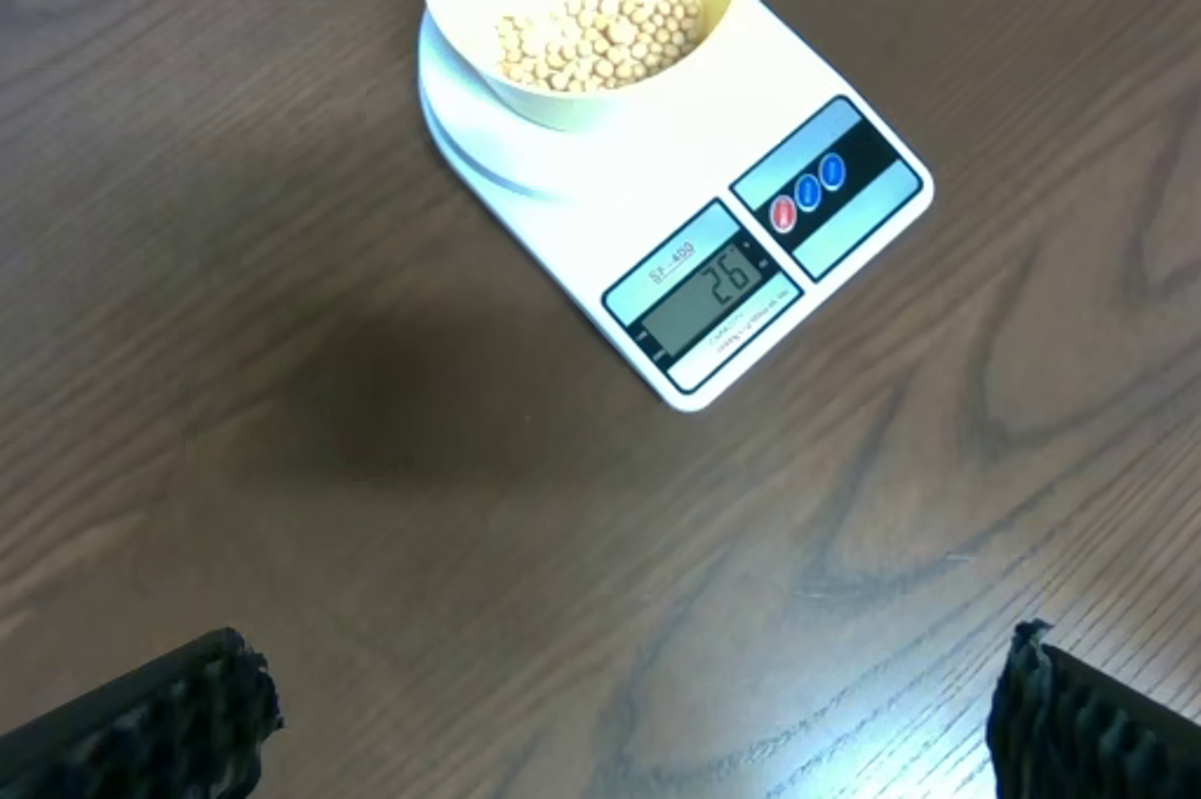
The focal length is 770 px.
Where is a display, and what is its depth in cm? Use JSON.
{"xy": [727, 278], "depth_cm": 31.8}
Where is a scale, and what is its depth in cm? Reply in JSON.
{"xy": [706, 212], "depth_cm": 32.1}
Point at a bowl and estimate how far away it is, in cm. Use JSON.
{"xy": [560, 106], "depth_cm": 28.0}
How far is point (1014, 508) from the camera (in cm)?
31.4
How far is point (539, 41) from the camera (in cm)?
30.4
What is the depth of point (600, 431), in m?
0.33
